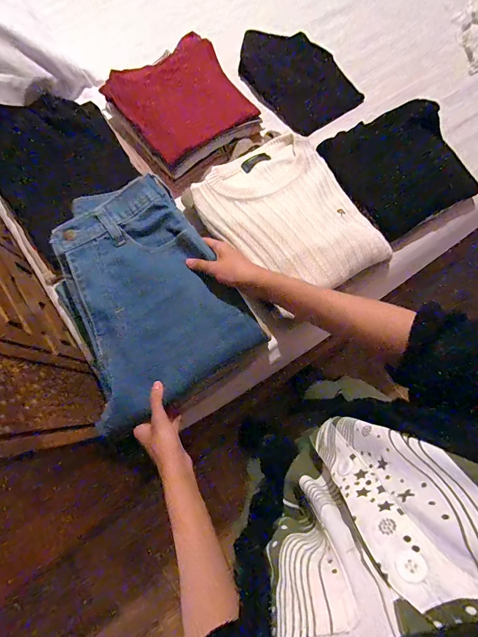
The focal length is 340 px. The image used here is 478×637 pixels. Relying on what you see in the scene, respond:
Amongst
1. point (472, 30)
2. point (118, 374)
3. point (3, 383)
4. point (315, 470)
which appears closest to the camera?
point (315, 470)

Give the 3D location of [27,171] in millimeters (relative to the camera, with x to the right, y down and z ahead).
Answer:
(-410, -285, 655)

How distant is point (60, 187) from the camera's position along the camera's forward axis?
69.8 centimetres

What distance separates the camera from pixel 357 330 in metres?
0.39

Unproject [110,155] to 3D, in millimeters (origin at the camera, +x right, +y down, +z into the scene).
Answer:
(-279, -354, 731)

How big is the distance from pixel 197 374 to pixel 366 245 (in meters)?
0.34

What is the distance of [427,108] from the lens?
24.08 inches

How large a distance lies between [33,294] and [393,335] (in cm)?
57.0

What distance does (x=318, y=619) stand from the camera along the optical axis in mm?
180

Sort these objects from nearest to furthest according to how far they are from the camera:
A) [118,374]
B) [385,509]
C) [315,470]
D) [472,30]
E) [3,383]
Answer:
[385,509]
[315,470]
[3,383]
[118,374]
[472,30]

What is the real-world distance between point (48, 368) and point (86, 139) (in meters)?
0.51

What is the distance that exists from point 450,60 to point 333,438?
2.943ft

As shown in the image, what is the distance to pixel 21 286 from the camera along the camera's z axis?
55.4cm

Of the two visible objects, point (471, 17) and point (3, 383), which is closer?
point (3, 383)

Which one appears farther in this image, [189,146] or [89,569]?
[189,146]

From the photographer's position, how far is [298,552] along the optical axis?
226mm

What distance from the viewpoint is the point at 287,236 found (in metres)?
0.53

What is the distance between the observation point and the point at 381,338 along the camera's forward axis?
363 millimetres

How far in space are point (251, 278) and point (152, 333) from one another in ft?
0.52

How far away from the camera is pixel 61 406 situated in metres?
0.43

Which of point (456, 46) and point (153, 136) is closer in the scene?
point (153, 136)

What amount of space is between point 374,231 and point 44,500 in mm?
576

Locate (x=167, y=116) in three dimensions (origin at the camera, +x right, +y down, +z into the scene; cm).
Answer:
(-13.3, -37.6, 62.8)
